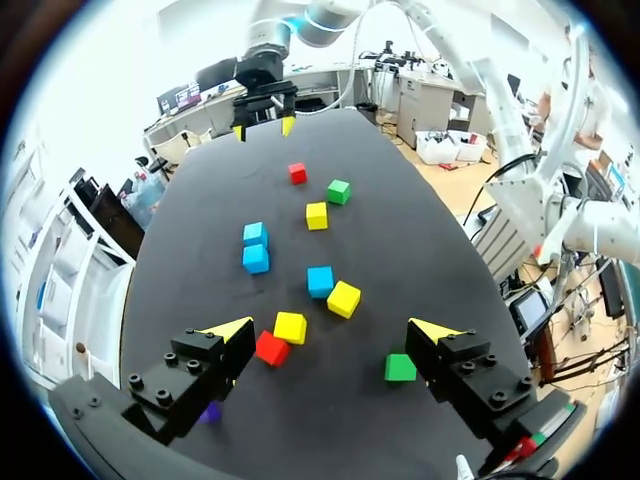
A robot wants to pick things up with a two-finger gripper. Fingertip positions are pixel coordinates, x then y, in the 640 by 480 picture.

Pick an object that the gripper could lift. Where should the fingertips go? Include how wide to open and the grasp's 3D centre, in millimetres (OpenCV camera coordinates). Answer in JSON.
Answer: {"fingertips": [[318, 311], [343, 278]], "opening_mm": 56, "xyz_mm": [2, 65, 267]}

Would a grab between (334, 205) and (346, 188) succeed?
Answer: Yes

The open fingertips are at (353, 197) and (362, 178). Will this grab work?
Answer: No

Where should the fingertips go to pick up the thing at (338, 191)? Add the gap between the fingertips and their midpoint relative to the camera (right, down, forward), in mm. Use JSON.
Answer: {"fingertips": [[326, 194], [352, 198]], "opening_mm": 49, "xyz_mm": [17, -87, 375]}

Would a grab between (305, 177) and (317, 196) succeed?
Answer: No

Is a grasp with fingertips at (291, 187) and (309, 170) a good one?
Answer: Yes

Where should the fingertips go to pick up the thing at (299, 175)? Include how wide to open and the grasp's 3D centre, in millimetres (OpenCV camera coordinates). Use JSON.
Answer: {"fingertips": [[286, 180], [309, 173]], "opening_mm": 50, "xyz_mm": [-66, -142, 423]}

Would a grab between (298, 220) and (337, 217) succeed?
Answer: Yes

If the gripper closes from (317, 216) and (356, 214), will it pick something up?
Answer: No

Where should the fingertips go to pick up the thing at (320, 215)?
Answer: [[302, 221], [333, 218]]

